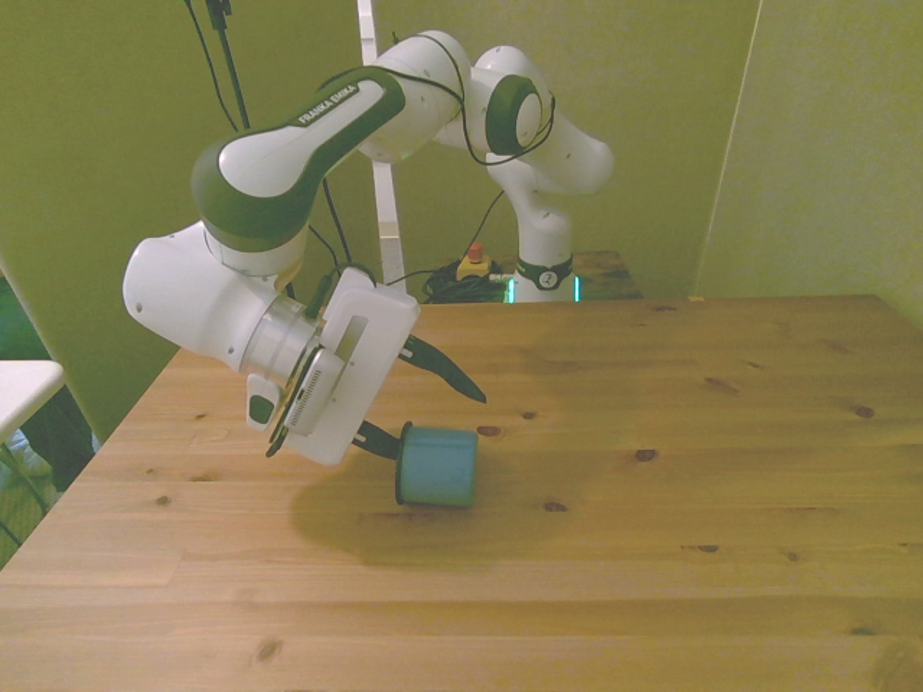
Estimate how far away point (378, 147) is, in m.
0.645
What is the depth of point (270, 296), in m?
0.528
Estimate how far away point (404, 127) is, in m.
0.655
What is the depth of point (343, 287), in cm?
51.6
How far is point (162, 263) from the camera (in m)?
0.498
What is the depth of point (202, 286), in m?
0.500
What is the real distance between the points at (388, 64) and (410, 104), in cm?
5.1
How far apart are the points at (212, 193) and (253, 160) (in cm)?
4.3
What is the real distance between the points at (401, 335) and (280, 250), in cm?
13.4
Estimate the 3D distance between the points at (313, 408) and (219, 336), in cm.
11.4
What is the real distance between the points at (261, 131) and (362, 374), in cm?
23.3
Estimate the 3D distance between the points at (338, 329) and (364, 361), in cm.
3.9
